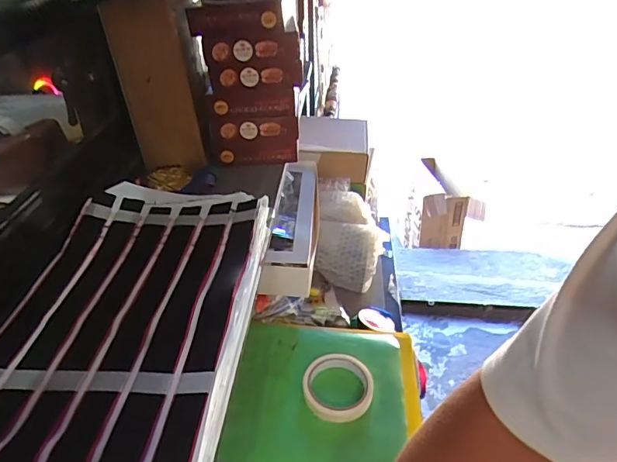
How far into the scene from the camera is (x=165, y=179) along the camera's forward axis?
2.182ft

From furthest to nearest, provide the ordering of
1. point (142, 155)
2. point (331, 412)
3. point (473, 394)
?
point (142, 155), point (331, 412), point (473, 394)

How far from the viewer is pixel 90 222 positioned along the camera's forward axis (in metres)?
0.535

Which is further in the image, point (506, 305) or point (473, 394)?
point (506, 305)

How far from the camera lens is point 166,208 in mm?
561

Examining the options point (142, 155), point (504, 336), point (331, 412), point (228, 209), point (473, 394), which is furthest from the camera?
point (504, 336)

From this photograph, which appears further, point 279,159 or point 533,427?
point 279,159

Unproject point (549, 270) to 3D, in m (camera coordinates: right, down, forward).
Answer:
(1.162, 0.190, 2.306)

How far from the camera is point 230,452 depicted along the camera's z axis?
578 millimetres

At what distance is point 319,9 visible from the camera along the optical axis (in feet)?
4.915

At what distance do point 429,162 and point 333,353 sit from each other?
7.484 ft

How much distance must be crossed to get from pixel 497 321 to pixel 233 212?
1.598 metres

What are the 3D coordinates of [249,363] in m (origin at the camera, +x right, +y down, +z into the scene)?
(-0.088, 0.197, 0.695)

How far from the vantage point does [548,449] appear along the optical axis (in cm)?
29.6

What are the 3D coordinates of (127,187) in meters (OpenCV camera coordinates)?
(-0.223, -0.054, 0.570)

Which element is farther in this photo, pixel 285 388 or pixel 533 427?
pixel 285 388

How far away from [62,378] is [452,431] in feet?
0.978

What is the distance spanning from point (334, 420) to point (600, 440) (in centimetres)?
38.1

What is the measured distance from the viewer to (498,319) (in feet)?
6.124

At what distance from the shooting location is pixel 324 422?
0.624 metres

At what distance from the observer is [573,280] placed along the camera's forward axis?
0.942ft

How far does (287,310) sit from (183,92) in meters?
0.367

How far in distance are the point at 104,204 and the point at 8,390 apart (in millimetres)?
249
